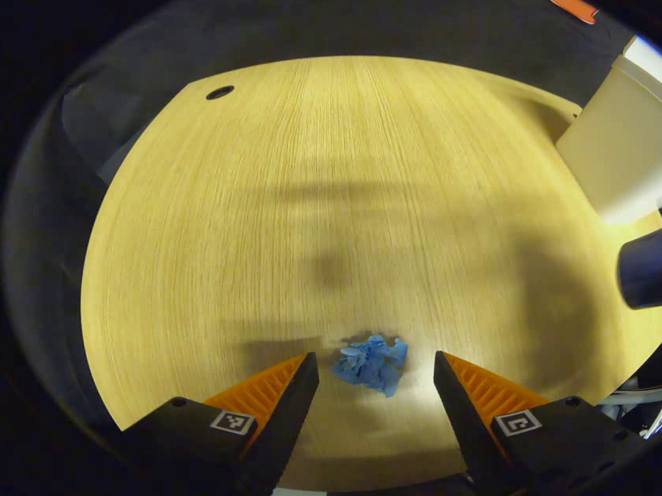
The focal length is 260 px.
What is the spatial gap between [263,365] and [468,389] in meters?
0.147

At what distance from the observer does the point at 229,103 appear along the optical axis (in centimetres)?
32.0

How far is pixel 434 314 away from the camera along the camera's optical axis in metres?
0.176

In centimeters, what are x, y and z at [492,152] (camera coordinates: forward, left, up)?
(24.1, -19.1, 13.8)

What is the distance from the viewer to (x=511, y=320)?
16.5 centimetres

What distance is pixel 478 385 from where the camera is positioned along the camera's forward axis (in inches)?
3.36

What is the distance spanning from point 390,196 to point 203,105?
1.249ft

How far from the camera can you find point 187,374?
170 millimetres

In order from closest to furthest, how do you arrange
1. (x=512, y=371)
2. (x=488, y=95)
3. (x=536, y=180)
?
(x=512, y=371) < (x=536, y=180) < (x=488, y=95)

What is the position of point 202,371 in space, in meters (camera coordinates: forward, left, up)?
(0.171, 0.116, -0.115)

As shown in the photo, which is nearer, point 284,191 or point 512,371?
point 512,371

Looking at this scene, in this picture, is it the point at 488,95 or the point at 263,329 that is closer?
the point at 263,329

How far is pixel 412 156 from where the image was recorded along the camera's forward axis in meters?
0.242

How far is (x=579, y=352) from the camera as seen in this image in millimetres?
138

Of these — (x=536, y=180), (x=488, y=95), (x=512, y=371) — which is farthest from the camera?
(x=488, y=95)

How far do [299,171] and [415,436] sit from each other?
29.1cm

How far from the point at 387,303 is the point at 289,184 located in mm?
154

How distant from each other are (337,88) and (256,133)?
0.156 meters

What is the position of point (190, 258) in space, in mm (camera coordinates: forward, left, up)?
(213, 134, -10)

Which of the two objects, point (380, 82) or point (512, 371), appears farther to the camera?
point (380, 82)

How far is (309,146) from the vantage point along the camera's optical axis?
0.844ft

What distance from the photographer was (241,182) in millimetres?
241

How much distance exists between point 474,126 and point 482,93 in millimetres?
150
